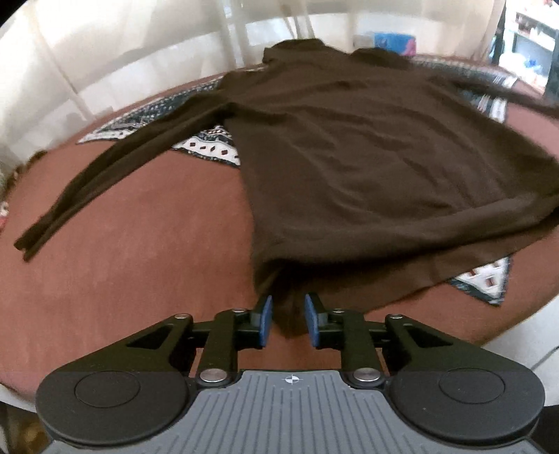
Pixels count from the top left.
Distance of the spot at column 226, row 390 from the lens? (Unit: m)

around 0.055m

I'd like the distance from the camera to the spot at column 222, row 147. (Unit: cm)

around 29.4cm

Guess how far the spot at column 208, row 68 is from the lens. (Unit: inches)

around 21.2in

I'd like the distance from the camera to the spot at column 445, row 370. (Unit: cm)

around 5.5cm

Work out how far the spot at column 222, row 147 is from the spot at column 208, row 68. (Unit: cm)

around 42.1cm

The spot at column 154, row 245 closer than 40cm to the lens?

yes

